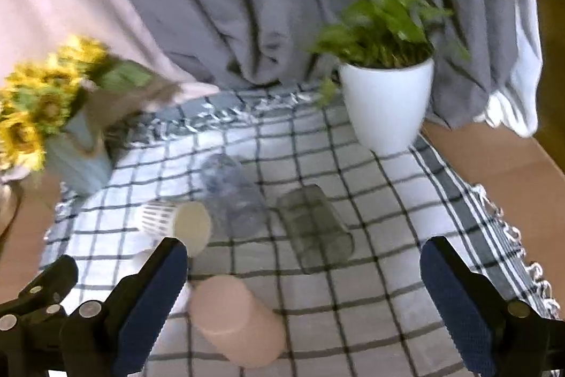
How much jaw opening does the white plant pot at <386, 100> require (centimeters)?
12.0 cm
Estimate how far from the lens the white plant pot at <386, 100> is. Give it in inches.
17.3 in
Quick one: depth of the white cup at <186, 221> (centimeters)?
39.6 cm
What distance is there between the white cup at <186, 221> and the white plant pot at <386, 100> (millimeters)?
309 mm
